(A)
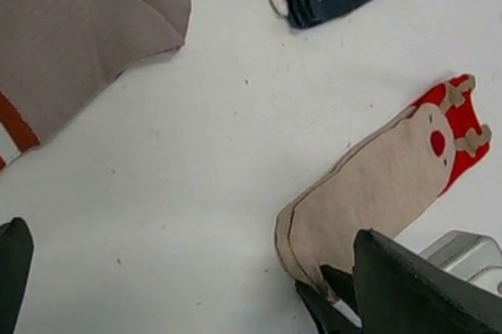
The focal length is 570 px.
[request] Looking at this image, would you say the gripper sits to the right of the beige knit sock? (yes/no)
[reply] no
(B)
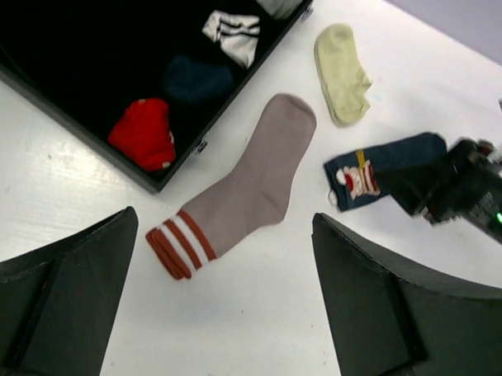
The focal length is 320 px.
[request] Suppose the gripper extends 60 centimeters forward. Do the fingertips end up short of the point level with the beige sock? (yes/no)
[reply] no
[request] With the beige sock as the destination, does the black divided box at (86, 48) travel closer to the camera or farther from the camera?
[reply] farther
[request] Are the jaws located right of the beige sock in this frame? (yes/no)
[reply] no
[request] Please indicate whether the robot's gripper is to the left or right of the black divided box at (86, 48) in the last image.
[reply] right
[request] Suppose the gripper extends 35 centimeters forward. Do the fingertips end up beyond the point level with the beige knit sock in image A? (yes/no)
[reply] yes
